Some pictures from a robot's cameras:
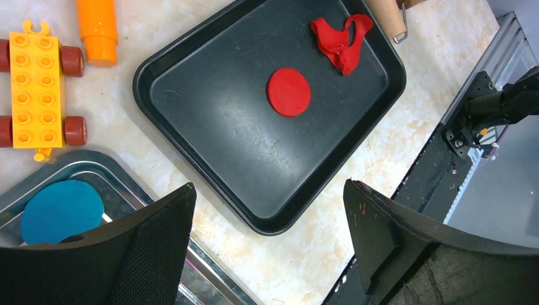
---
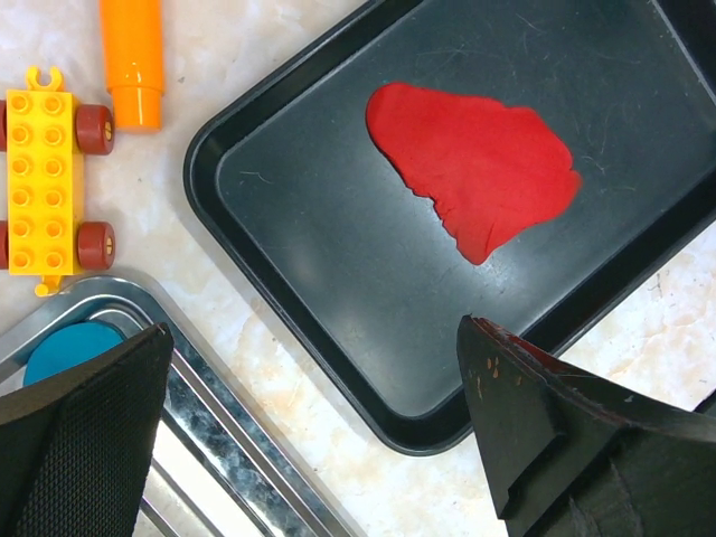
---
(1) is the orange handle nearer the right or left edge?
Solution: left
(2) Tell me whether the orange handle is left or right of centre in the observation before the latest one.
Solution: left
